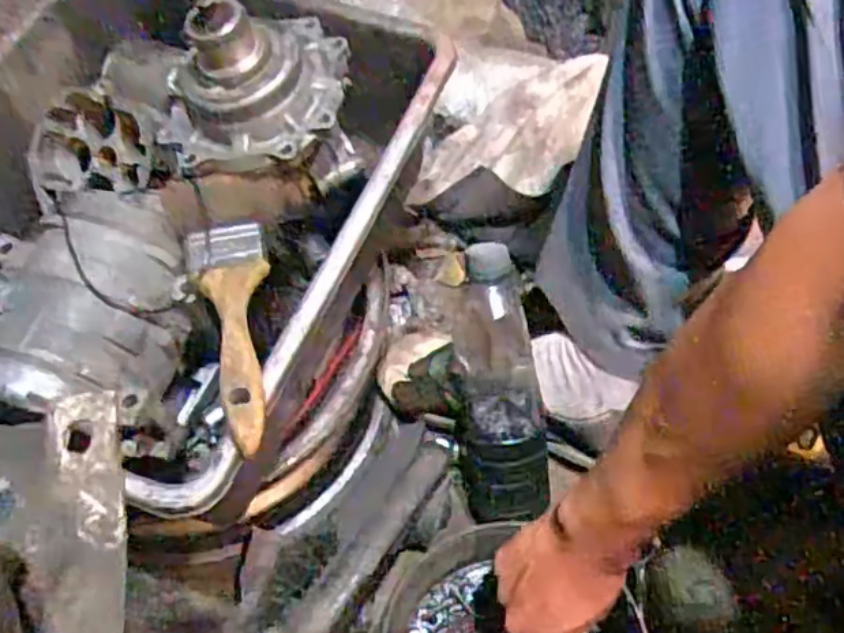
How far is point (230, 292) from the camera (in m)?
0.439
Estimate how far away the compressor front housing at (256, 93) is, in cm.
49.3
